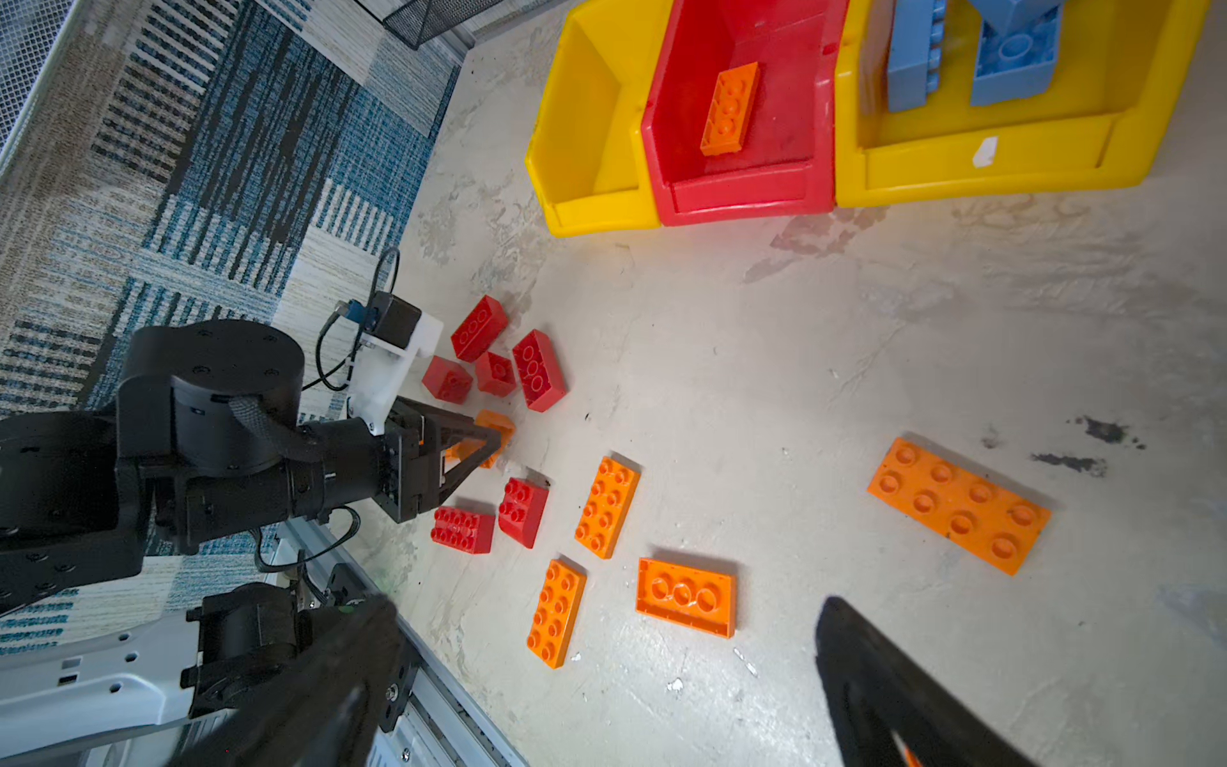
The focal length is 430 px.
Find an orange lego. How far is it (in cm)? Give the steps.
Position in the image: (990, 520)
Opposite edges: (940, 534), (975, 474)
Span in pixels = √((975 − 940)² + (534 − 474)²) = 69 px
Real span ≈ 3.2 cm
Depth = focal length × real span / span in pixels = 430 × 3.2 / 69 = 19.9 cm
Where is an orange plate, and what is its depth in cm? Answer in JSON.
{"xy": [684, 595], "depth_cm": 27.4}
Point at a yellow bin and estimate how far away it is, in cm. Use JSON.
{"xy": [585, 161], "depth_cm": 41.3}
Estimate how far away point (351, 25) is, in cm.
62.4
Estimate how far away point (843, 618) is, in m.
0.085
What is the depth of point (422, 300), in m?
0.581
